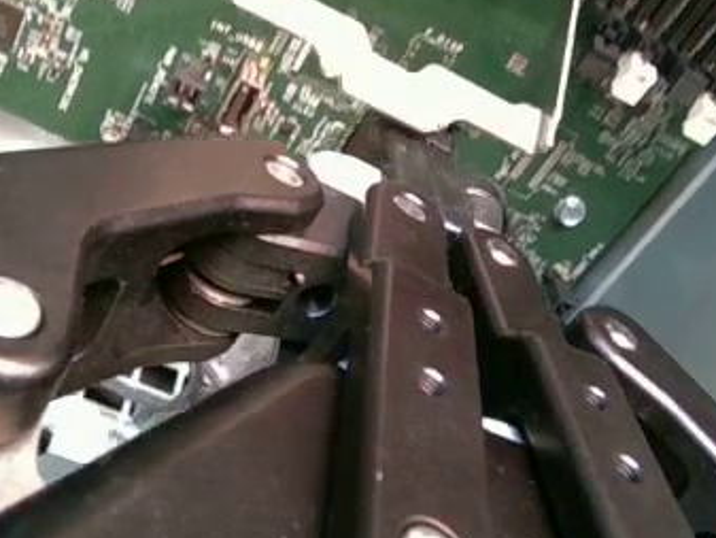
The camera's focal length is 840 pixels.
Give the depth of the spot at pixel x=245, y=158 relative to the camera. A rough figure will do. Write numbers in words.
eleven centimetres

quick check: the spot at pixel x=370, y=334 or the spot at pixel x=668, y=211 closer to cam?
the spot at pixel x=370, y=334

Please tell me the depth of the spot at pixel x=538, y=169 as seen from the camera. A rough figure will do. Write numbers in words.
twenty-one centimetres

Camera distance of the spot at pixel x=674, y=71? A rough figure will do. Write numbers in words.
eighteen centimetres

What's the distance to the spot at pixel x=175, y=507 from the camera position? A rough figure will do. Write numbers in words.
six centimetres

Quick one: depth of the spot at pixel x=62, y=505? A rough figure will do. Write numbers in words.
six centimetres

